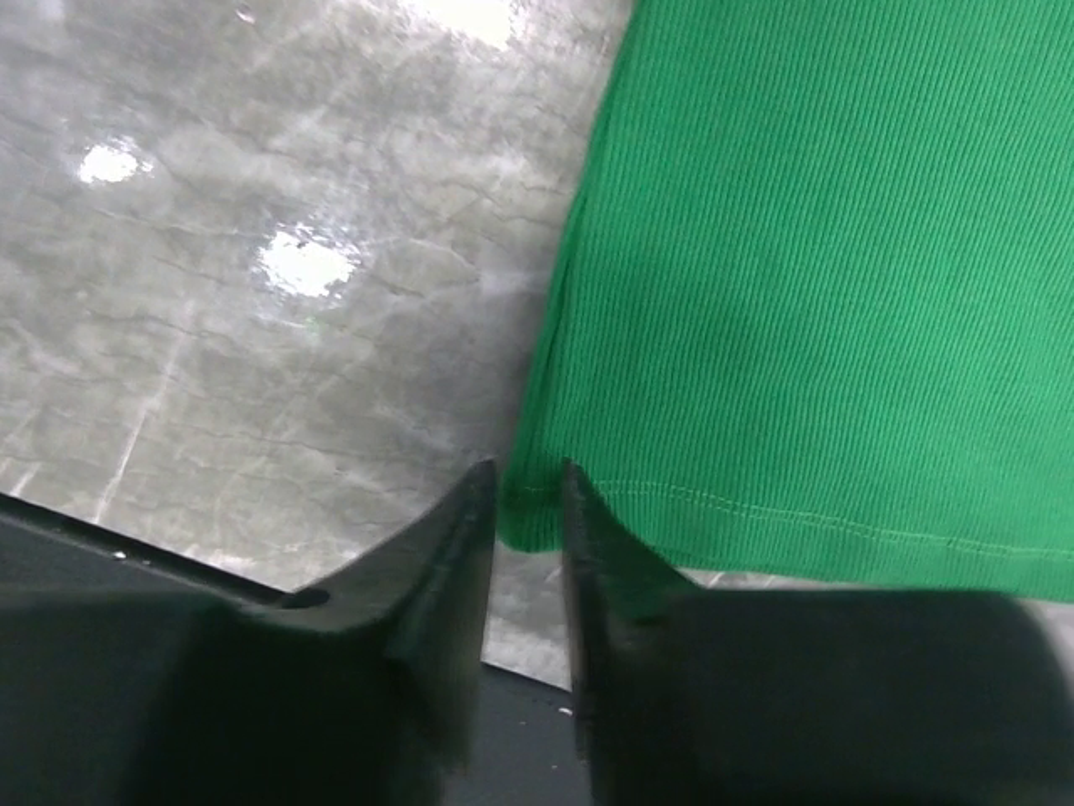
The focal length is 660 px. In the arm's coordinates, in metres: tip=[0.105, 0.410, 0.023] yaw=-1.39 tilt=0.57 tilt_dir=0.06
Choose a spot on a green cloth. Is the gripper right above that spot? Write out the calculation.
Green cloth: pixel (802, 361)
Going straight down, the gripper lands at: (526, 468)
Offset right in the image ≈ 0.065 m
Offset up in the image ≈ 0.024 m
Image right, in the arm's axes = (cos(yaw), sin(yaw)) = (cos(-1.39), sin(-1.39)) = (0.180, -0.984)
Image up, in the arm's axes = (-sin(yaw), cos(yaw)) = (0.984, 0.180)
Move = offset right * image right + offset up * image up = 0.065 * (0.180, -0.984) + 0.024 * (0.984, 0.180) = (0.035, -0.060) m
Target = tip + move = (0.105, 0.410) + (0.035, -0.060) = (0.140, 0.350) m
Distance to move = sqrt(0.035^2 + (-0.060)^2) = 0.069 m
Lined up (within 0.02 m)? 0.069 >= 0.02, so no
